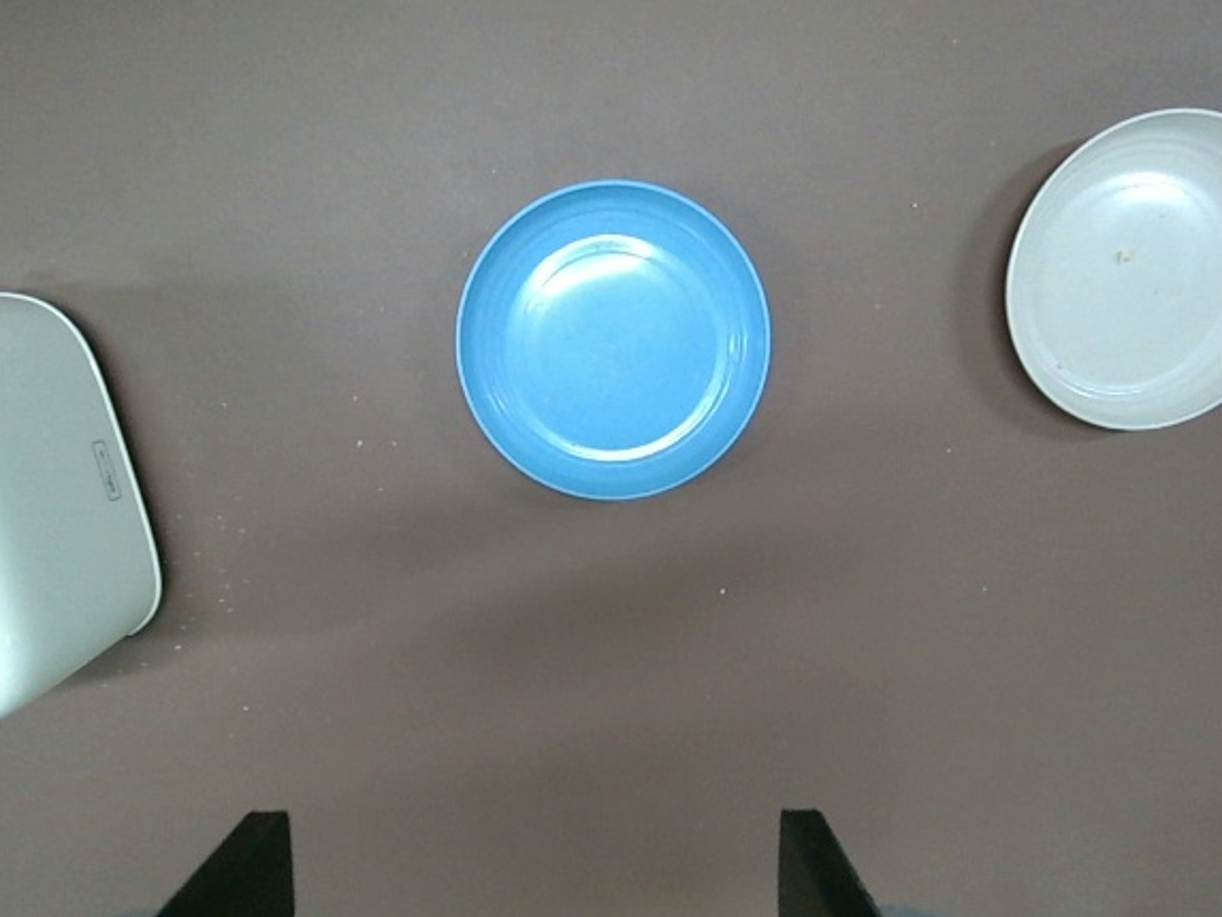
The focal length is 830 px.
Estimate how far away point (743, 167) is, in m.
0.52
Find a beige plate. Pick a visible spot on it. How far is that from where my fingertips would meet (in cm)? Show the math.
Where the fingertips would meet: at (539, 826), depth ≈ 16.4 cm
Beige plate: at (1144, 267), depth ≈ 53.9 cm
Forward = object depth - fingertip depth = 53.9 - 16.4 = 37.5 cm
Right of the fingertips ≈ 37.4 cm
Down from the fingertips ≈ -22.4 cm
Straight-line distance = sqrt(forward^2 + right^2 + down^2) = sqrt(37.5^2 + 37.4^2 + (-22.4)^2) = 57.5 cm
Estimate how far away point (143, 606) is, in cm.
54.1
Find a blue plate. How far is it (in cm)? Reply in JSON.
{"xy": [617, 342], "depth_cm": 53.7}
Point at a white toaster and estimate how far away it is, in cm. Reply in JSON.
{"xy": [11, 506], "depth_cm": 42.1}
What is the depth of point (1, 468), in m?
0.42
